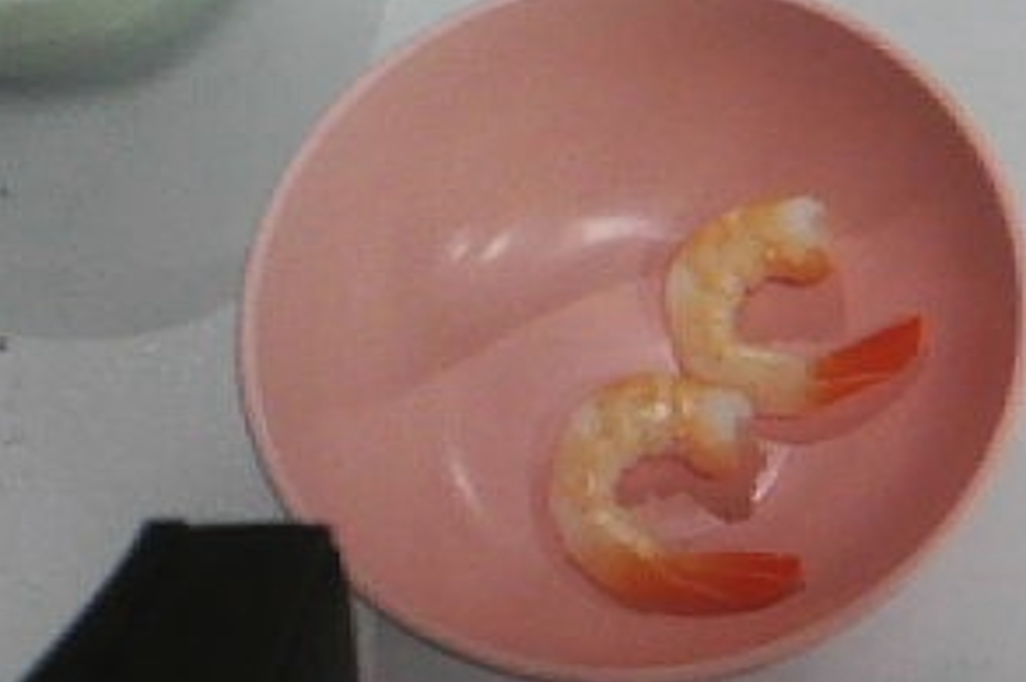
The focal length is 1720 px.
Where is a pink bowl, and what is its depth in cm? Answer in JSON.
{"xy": [463, 243], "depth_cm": 33.7}
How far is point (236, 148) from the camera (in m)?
0.377
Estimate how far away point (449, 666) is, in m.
0.322
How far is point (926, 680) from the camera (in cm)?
32.0
